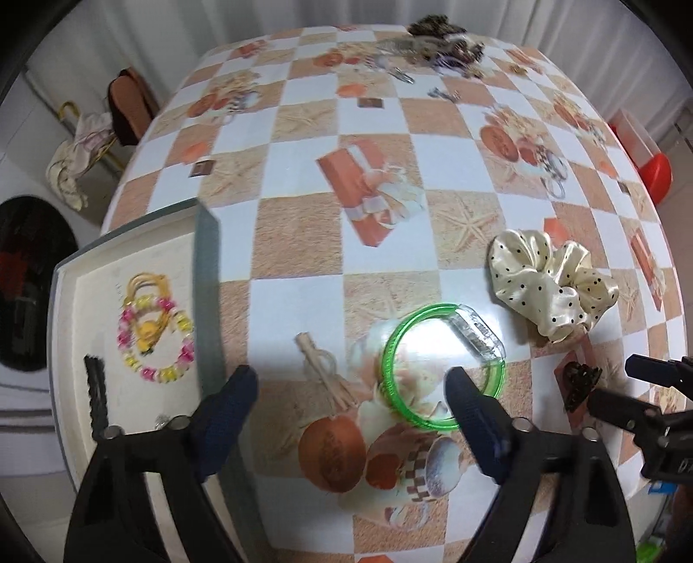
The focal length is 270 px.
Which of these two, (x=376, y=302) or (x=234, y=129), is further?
(x=234, y=129)

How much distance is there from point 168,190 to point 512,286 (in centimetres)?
30.4

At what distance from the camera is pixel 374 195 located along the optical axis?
191 mm

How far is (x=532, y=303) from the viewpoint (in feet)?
0.46

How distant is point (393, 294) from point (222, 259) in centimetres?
12.6

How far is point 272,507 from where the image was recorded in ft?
0.44

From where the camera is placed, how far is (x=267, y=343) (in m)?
0.17

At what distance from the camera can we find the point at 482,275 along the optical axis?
17.1cm

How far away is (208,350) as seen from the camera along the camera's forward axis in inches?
5.64

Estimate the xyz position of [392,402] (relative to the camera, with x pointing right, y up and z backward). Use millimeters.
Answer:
(25, -63, -148)

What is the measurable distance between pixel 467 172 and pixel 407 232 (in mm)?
86

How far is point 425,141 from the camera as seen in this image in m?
0.20

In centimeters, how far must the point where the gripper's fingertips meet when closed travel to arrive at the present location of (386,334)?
4.2

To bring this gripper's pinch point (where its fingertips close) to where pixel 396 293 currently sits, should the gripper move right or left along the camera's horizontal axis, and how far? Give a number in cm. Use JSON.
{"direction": "right", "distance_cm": 3.1}

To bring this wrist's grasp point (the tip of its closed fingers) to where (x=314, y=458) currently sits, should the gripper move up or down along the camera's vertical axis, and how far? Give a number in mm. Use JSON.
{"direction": "down", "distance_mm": 68}

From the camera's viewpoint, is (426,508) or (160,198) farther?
(160,198)

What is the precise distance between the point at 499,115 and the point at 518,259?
198 mm

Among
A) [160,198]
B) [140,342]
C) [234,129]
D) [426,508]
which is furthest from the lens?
[234,129]

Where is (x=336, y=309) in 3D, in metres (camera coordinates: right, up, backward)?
(-0.008, -0.008, -0.170)

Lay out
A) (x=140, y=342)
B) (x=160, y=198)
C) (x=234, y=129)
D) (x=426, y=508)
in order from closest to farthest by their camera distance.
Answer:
(x=426, y=508), (x=140, y=342), (x=160, y=198), (x=234, y=129)

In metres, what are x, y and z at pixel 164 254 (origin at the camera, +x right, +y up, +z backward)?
(-0.153, 0.034, -0.180)

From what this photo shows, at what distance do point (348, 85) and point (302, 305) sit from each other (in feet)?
0.84

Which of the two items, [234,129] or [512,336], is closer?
[512,336]

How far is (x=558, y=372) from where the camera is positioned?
14.9 centimetres

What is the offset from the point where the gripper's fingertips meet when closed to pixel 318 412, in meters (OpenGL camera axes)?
(-0.019, -0.037, -0.023)

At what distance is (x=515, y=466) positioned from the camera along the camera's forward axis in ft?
0.16

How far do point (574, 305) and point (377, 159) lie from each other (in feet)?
0.60
